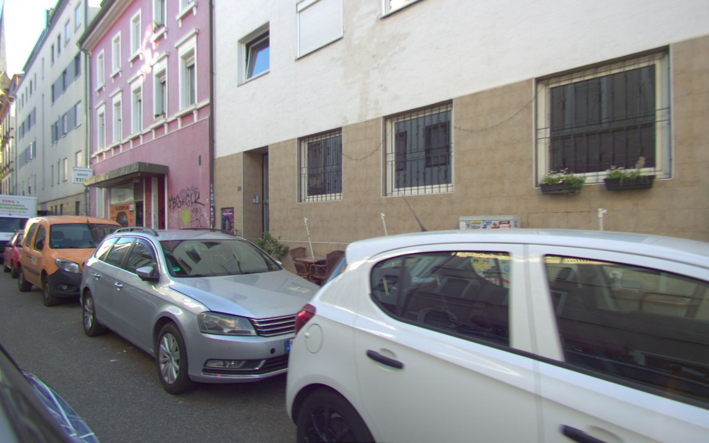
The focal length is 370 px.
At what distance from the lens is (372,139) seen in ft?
22.7

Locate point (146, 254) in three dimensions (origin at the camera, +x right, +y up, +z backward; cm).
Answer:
(-230, -38, -419)

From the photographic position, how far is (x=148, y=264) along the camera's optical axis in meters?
4.54

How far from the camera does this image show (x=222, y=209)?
10.6 m

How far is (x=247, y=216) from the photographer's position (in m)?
9.96

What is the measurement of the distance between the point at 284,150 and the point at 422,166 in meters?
3.67

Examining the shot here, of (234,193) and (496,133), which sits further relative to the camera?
(234,193)

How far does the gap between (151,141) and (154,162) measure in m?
0.89

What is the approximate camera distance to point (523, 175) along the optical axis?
5.12 meters

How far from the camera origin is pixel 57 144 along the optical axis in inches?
998

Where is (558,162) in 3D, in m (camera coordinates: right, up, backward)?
(2.79, 0.74, -4.90)

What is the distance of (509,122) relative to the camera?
17.2ft

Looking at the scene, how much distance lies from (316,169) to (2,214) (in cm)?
1794

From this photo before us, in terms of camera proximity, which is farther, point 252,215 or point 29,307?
point 252,215

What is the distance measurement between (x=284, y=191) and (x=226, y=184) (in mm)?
2595

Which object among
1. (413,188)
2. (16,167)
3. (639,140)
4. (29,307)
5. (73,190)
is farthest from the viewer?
(16,167)

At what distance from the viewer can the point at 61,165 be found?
2480 cm

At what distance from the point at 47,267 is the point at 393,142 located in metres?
6.93

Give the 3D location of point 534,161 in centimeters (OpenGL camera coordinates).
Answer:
(253, 77, -502)

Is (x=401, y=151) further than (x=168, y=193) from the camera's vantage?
No

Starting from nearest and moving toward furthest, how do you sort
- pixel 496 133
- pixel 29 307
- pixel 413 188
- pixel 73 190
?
pixel 496 133, pixel 413 188, pixel 29 307, pixel 73 190

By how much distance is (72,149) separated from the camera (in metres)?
22.7

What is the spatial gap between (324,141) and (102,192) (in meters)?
15.9
